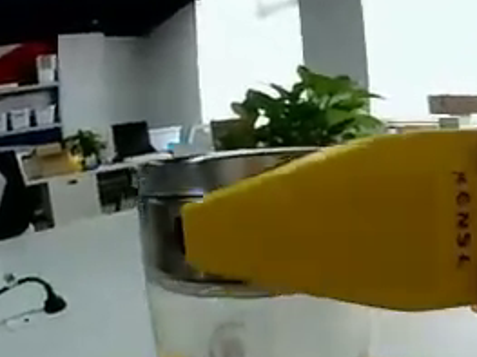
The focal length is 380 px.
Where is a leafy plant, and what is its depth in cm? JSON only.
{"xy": [323, 111], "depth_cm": 86.6}
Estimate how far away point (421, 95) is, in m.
2.365
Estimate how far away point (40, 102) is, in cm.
425.0
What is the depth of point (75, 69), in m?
4.491
